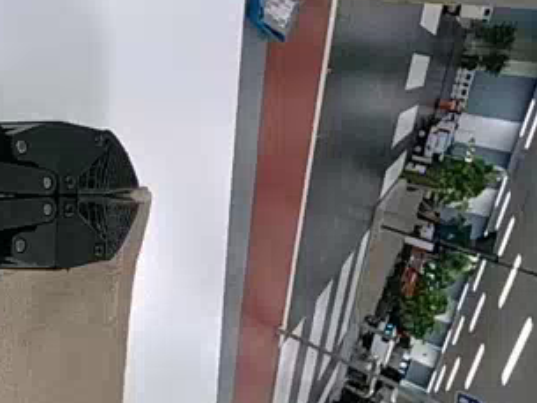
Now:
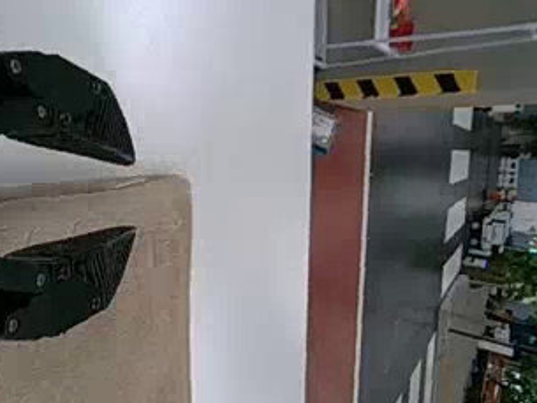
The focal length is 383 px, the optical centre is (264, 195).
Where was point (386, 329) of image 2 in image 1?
[326, 224]
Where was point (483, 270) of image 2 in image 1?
[421, 175]
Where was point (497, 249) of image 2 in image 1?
[437, 156]
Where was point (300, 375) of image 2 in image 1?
[223, 252]
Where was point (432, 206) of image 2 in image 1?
[385, 111]
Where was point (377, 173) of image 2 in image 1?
[335, 70]
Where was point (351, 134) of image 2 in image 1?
[312, 22]
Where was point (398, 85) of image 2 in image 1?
out of view
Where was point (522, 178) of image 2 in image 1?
[473, 90]
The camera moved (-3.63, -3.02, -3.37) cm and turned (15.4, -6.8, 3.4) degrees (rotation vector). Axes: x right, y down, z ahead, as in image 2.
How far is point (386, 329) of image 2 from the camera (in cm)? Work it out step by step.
Match in image 1: (326, 224)
Lens distortion: small
Without the rotation = (326, 224) rotated by (-15.4, 6.8, -3.4) degrees = (384, 329)
Shift in x = 384 - 386 = -2 px, too small to triangulate
Depth ≈ 380.7 cm
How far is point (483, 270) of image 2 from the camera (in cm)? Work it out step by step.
Match in image 1: (421, 175)
Lens distortion: small
Without the rotation = (421, 175) rotated by (-15.4, 6.8, -3.4) degrees = (483, 270)
Shift in x = 483 - 483 = 0 px, too small to triangulate
Depth ≈ 773.9 cm
